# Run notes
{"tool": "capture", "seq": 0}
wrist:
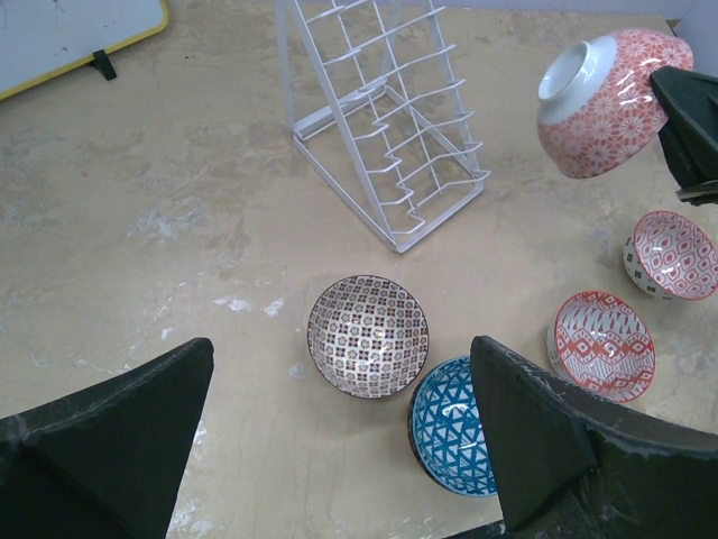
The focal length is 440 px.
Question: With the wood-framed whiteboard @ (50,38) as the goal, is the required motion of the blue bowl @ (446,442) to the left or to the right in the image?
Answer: left

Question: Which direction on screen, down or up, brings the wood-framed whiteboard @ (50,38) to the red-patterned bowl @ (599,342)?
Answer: down

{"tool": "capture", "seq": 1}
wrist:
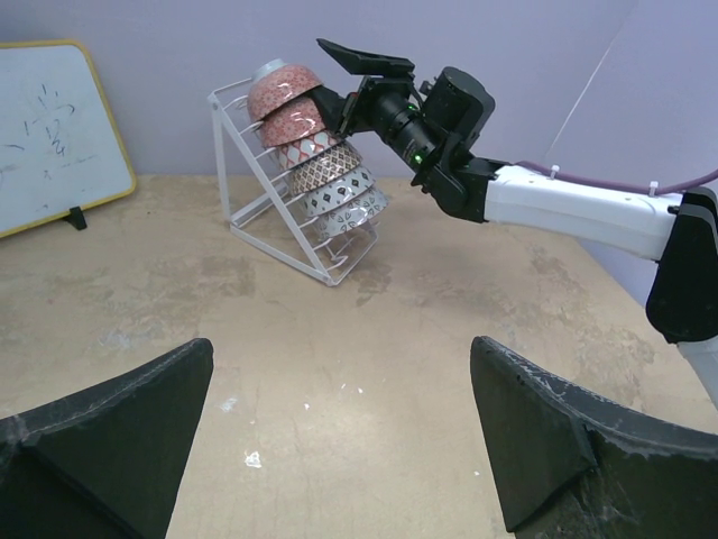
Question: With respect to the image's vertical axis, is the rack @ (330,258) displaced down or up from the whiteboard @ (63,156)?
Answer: down

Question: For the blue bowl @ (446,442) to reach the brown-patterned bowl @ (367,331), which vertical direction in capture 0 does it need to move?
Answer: up

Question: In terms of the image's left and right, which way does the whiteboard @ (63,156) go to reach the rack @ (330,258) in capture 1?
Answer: right

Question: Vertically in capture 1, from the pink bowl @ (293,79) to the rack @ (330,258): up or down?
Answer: down

